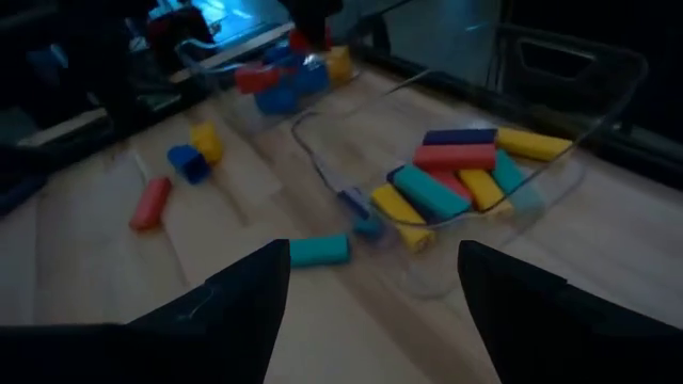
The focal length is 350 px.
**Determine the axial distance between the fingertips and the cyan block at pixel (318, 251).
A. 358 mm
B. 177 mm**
B

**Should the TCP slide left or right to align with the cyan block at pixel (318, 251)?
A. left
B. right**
A

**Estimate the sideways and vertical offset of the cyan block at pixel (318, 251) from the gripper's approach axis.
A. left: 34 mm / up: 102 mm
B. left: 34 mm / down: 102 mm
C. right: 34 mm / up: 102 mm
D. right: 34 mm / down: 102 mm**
B

